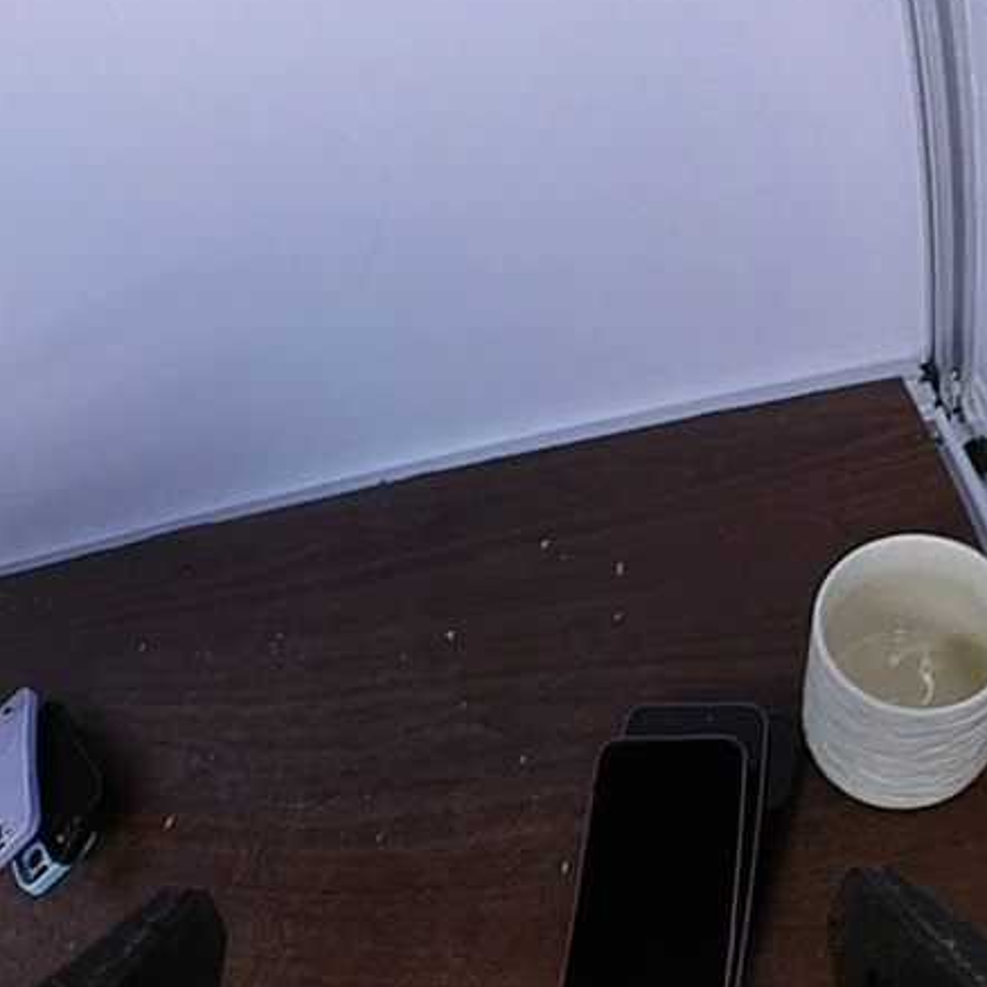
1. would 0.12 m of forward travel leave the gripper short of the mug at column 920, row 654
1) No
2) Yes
2
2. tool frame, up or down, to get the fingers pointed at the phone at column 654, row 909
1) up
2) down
2
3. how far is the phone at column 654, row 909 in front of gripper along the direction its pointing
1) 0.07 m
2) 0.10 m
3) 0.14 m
3
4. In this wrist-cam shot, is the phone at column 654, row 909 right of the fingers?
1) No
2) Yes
2
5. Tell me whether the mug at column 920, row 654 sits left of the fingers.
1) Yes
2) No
2
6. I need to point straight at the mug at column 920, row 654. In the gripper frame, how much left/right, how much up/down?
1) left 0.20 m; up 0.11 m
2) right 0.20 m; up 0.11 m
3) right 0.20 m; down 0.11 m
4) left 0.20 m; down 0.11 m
3
